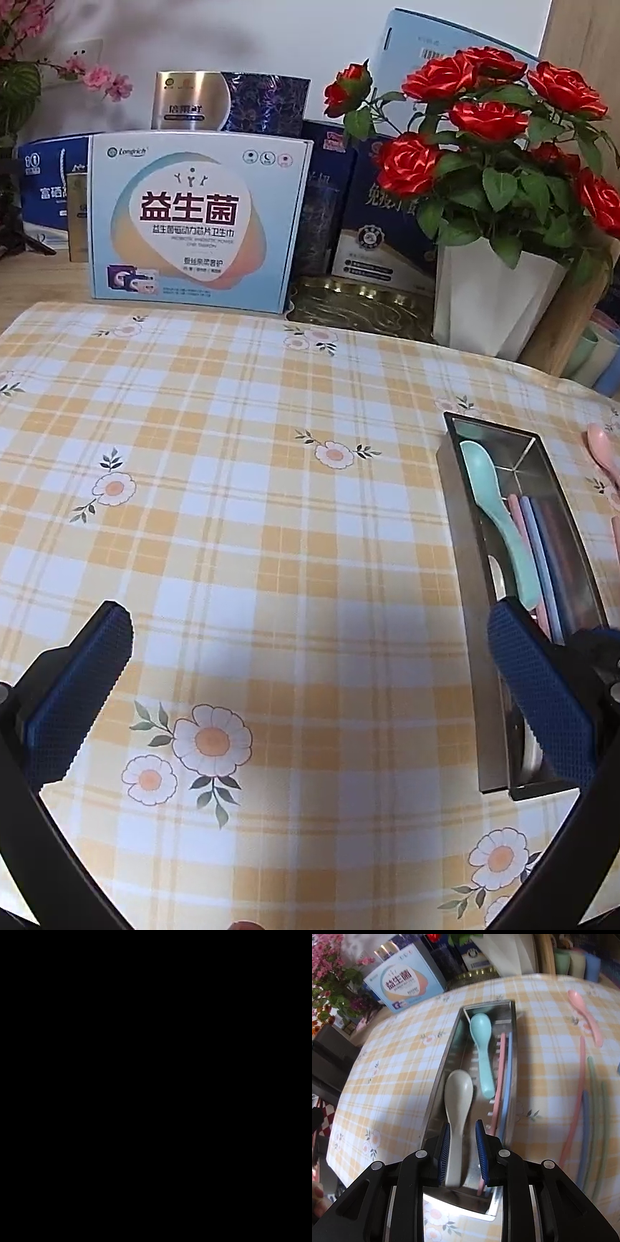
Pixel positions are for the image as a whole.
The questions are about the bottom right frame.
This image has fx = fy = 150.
whether the desk at (407, 1067) is farther from the viewer than the cream spoon at (458, 1100)
(yes/no)
Yes.
Let me know the depth of the teal spoon at (483, 1048).
0.203 meters.
From the camera's point of view, is pixel (336, 1088) or the steel tray at (440, 1086) farther away?
Pixel (336, 1088).
Please identify which of pixel (483, 1204) and pixel (373, 1128) is nearest the camera.
Pixel (483, 1204).
Quick one: depth of pixel (430, 1173)?
0.065 meters.
At what distance from the camera does pixel (423, 1042) appear?
0.292 meters.
At what distance from the camera does pixel (400, 1072) appear?
0.276 meters.
how far apart the cream spoon at (458, 1100) and the steel tray at (440, 1086)
0.029 meters.
